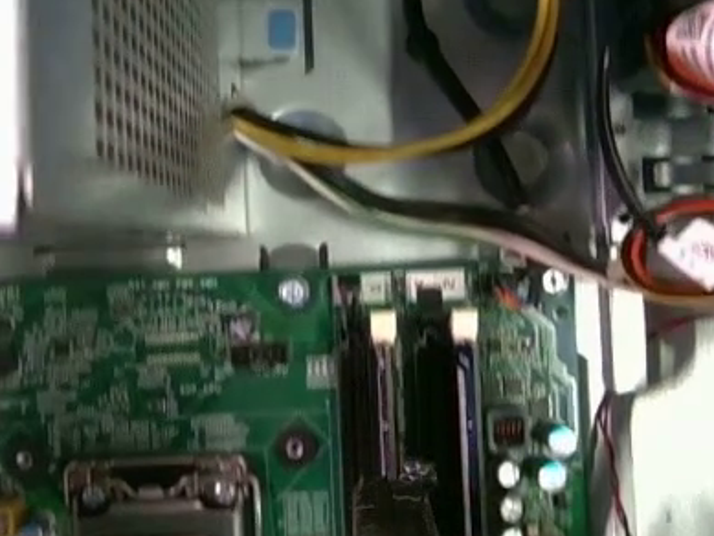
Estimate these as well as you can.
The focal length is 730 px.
Camera distance of the point at (109, 509) (centimeters)? Reply in plain English. It's 20.1 centimeters away.
How far does the point at (290, 140) lie from the point of view of this shot (centimeters)? Reply in plain English. 18.4 centimeters.
How far into the scene is the point at (586, 116), counting from the camera (centimeters)? Reply in plain English. The point at (586, 116) sits about 21.5 centimeters away.
